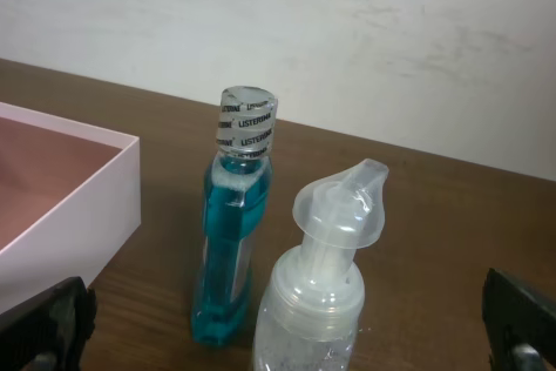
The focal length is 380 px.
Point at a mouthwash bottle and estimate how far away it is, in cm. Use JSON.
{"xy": [239, 171], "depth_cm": 20.9}
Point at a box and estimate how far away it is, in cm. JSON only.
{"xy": [38, 231], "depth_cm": 21.3}
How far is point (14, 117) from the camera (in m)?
0.329
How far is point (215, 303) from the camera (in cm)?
24.5
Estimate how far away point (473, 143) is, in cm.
58.7
